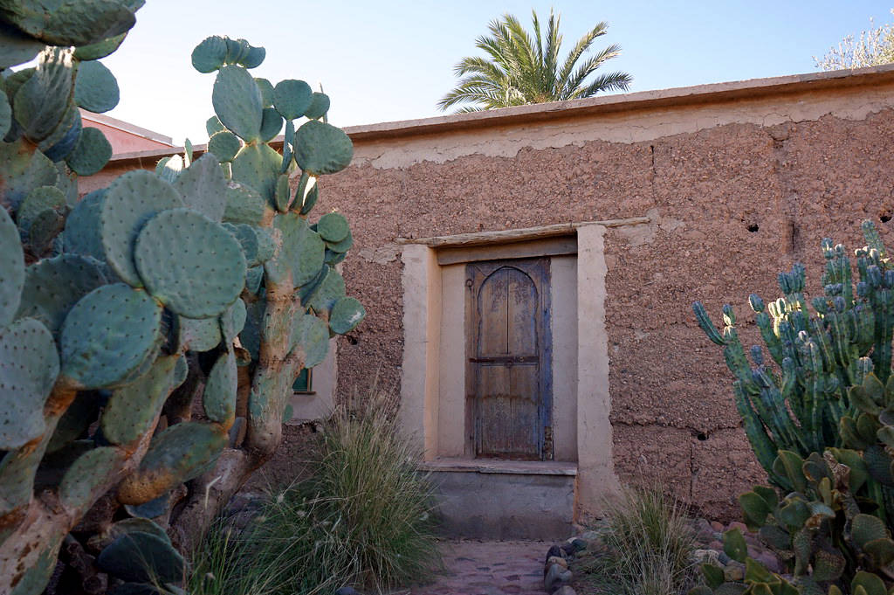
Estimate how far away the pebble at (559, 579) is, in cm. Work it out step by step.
Endpoints: (554, 564), (554, 594)
Actual size ~ 15.9 cm
Size in the image = 594 - 564 = 30 px
Focal length ~ 780 px
Distance = focal length * actual size / size in the image = 780 * 15.9 / 30 = 413.4 cm
